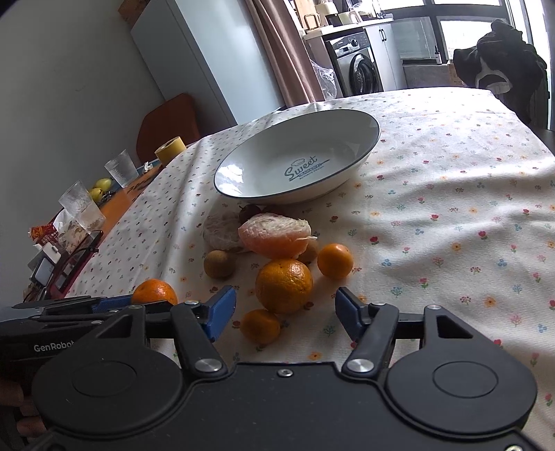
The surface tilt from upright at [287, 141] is 54°.
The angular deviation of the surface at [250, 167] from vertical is 56°.
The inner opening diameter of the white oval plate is 19.7 cm.
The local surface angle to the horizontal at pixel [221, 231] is 19°.
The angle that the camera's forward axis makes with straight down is 54°.
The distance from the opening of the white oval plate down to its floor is 3.3 cm.
